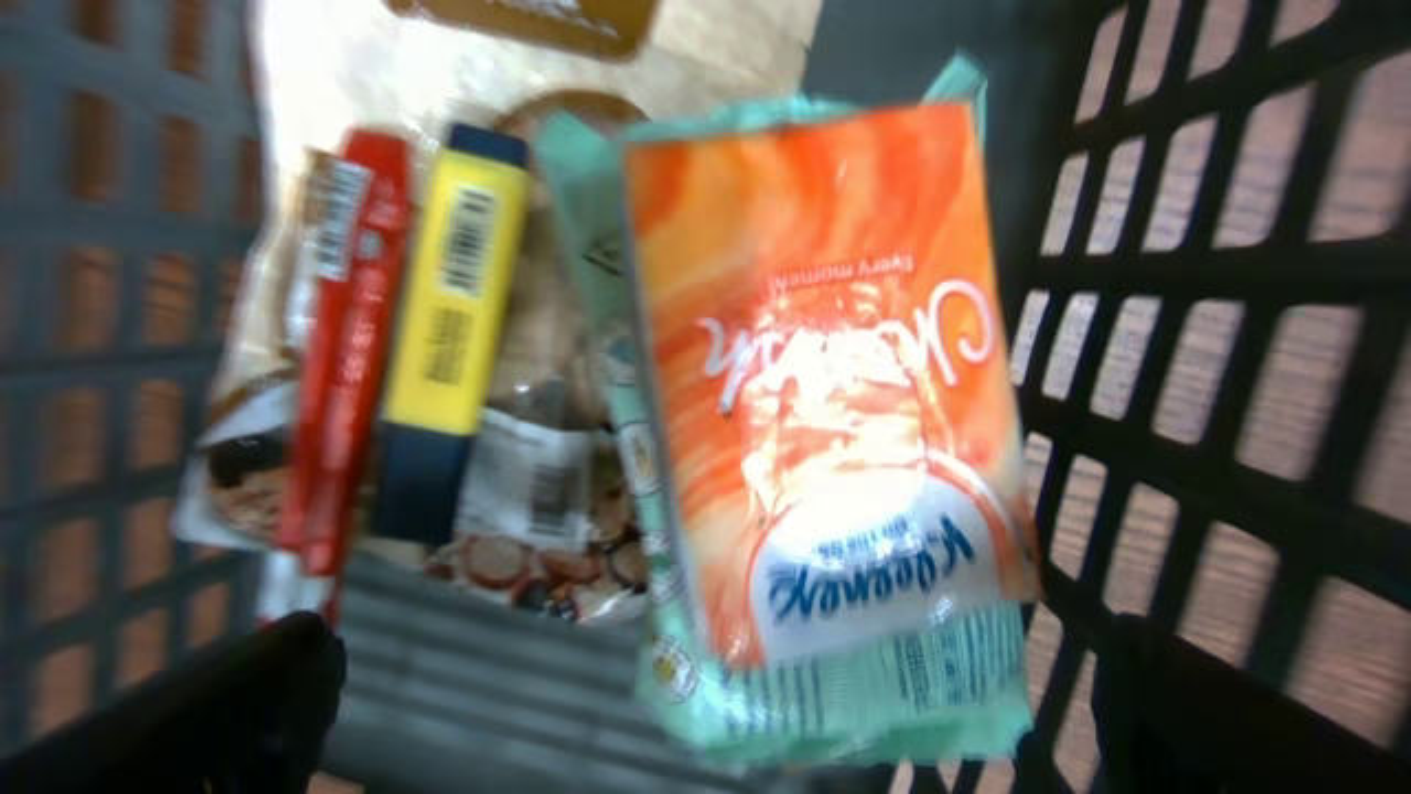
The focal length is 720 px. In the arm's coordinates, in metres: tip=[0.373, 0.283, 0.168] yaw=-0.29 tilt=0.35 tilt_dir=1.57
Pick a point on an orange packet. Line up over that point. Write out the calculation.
Orange packet: pixel (841, 451)
Where the gripper would land: (708, 615)
Error right in the image ~ 0.019 m
Error up in the image ~ 0.025 m
Image right, in the arm's axes = (cos(yaw), sin(yaw)) = (cos(-0.29), sin(-0.29)) = (0.958, -0.286)
Image up, in the arm's axes = (-sin(yaw), cos(yaw)) = (0.286, 0.958)
Move = error right * image right + error up * image up = 0.019 * (0.958, -0.286) + 0.025 * (0.286, 0.958) = (0.025, 0.019) m
New position = tip + move = (0.373, 0.283) + (0.025, 0.019) = (0.398, 0.302) m
Length of the move = sqrt(0.025**2 + 0.019**2) = 0.031 m
Lined up before moving (within 0.02 m)? 0.031 >= 0.02, so no
